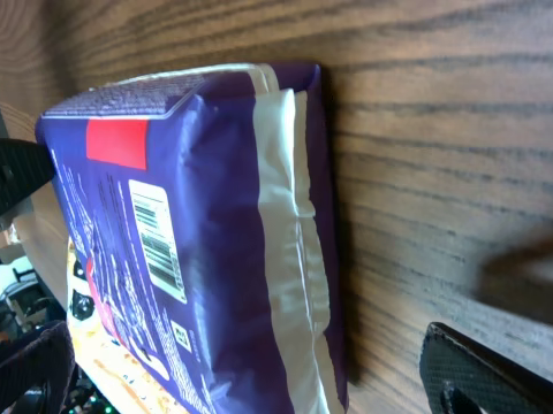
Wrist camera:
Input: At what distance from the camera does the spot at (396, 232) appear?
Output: about 0.113 m
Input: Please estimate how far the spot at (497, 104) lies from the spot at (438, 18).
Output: about 0.023 m
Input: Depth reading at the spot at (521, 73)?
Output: about 0.079 m
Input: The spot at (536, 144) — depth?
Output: about 0.082 m
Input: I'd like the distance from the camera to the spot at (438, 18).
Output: about 0.085 m
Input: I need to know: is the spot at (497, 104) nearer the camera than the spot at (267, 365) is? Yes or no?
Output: yes
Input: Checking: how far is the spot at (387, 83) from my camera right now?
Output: about 0.098 m
